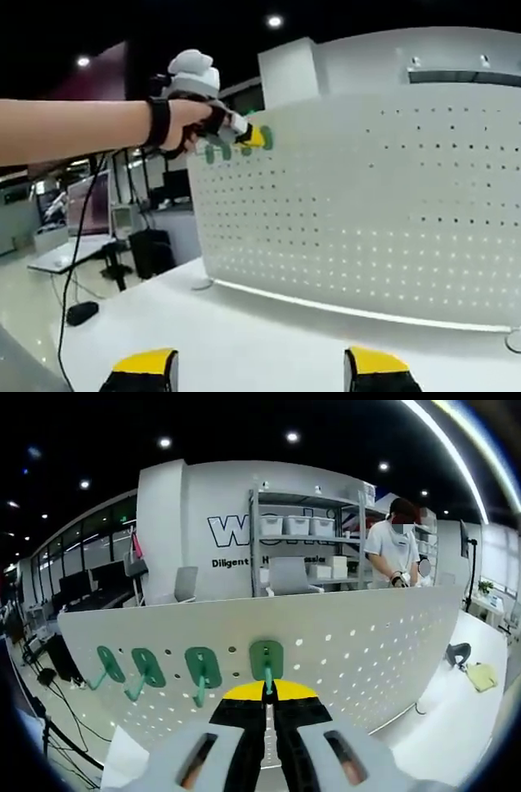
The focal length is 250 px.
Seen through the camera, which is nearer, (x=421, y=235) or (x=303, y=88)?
(x=421, y=235)

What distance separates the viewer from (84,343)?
1.130ft

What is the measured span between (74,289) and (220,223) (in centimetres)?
311.6

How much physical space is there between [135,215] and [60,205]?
5.128 feet

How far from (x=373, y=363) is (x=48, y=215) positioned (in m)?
5.121

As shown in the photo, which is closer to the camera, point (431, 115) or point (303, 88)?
point (431, 115)

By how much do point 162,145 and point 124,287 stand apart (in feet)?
2.875

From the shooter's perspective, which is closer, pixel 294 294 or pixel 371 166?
pixel 371 166

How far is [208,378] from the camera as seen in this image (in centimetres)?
27.6

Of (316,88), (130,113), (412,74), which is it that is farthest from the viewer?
(316,88)

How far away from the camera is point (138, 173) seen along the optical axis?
17.520ft

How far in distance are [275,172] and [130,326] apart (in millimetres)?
420

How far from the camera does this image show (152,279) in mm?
671

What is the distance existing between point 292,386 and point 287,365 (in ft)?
0.145

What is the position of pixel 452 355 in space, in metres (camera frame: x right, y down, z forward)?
(0.272, 0.208, 0.223)

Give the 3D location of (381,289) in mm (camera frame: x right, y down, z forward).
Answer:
(199, 146, 358)

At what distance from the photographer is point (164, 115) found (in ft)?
0.857

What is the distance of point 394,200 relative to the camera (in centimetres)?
33.3

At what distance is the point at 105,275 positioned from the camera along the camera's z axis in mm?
2883

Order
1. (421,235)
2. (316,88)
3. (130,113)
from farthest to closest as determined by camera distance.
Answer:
(316,88), (421,235), (130,113)

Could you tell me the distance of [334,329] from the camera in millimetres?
360

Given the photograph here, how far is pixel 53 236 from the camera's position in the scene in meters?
2.885

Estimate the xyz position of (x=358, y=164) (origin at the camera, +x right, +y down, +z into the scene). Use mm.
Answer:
(146, -50, 360)
